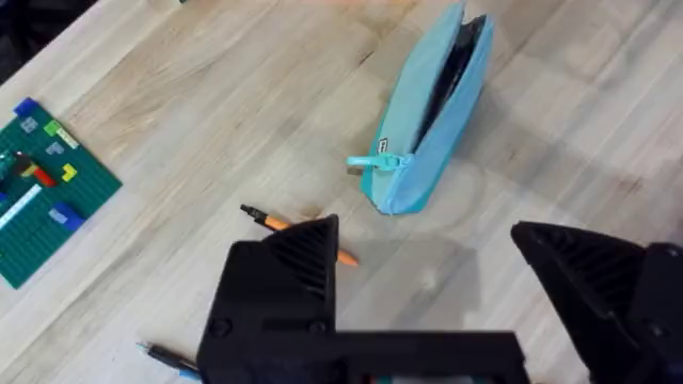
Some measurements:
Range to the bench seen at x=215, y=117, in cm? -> Its depth is about 46.4 cm.
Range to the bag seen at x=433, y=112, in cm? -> Its depth is about 37.8 cm.
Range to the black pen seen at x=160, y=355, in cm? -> Its depth is about 40.9 cm.
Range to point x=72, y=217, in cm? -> Its depth is about 43.1 cm.
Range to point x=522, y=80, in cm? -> Its depth is about 47.1 cm.
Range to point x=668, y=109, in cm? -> Its depth is about 46.4 cm.
